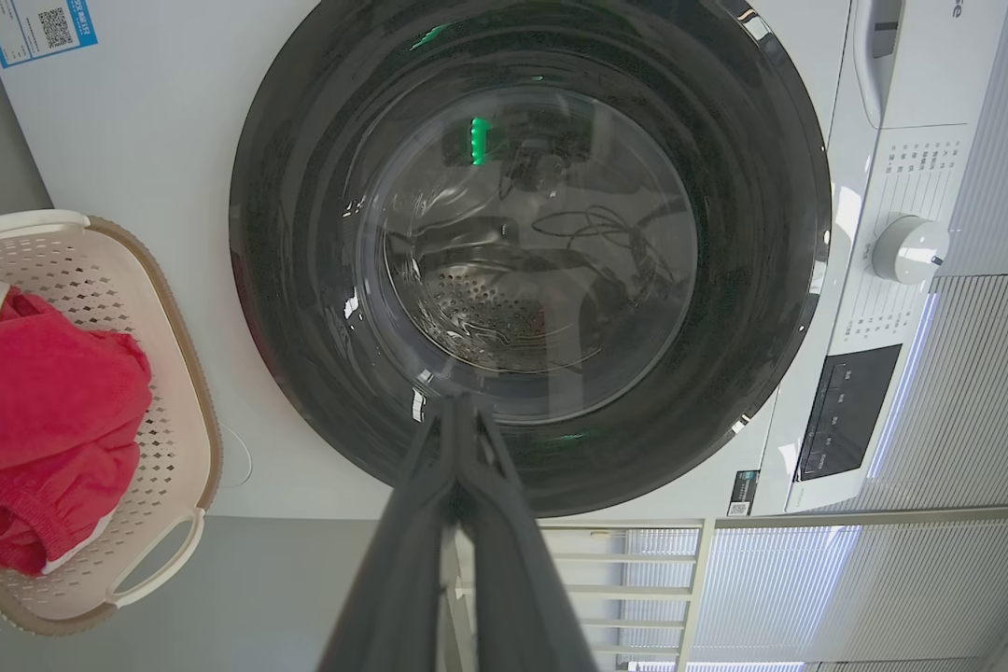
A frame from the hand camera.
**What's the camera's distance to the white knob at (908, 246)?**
approximately 31.6 centimeters

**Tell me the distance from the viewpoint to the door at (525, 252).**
approximately 39.7 centimeters

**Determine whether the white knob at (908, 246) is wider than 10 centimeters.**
no

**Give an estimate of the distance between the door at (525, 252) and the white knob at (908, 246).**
approximately 28.1 centimeters

